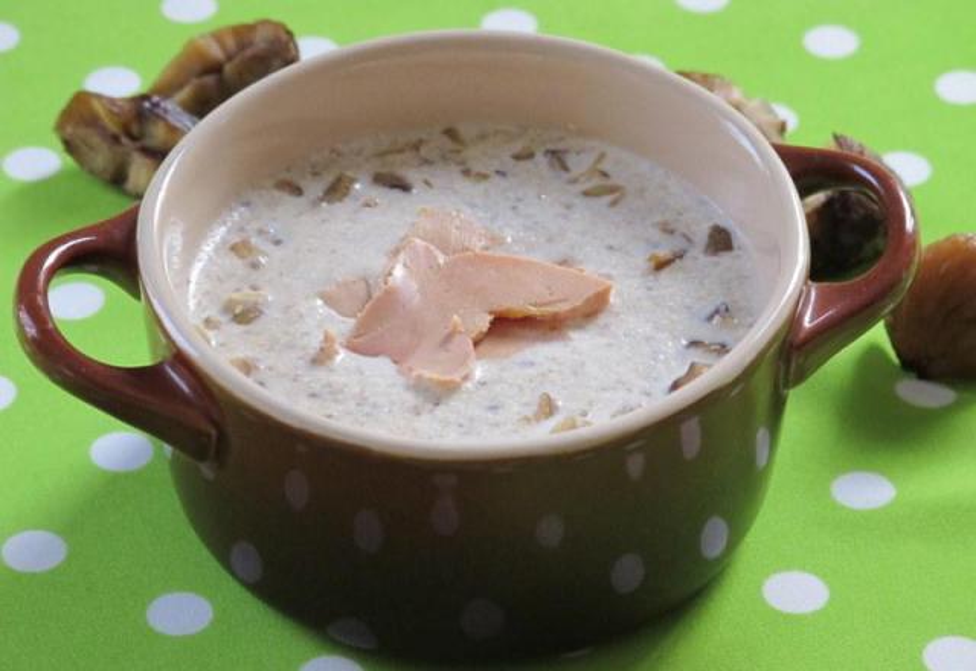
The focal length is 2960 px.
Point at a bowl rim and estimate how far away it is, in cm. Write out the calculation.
Location: (476, 446)
Edges: (142, 272), (805, 272)
Apparent size = 805 - 142 = 663 px
Actual size ≈ 10.4 cm
Depth = focal length * actual size / apparent size = 2960 * 10.4 / 663 = 46.4 cm
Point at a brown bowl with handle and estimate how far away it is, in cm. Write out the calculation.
Location: (468, 496)
Edges: (54, 380), (895, 301)
Apparent size = sqrt((895 - 54)^2 + (380 - 301)^2) = 845 px
Actual size ≈ 13.7 cm
Depth = focal length * actual size / apparent size = 2960 * 13.7 / 845 = 48.0 cm
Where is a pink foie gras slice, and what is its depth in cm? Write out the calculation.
Location: (462, 305)
Edges: (346, 339), (606, 281)
Apparent size = sqrt((606 - 346)^2 + (339 - 281)^2) = 266 px
Actual size ≈ 4.5 cm
Depth = focal length * actual size / apparent size = 2960 * 4.5 / 266 = 50.1 cm
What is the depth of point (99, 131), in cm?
58.7
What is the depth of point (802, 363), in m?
0.489
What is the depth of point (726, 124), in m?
0.522
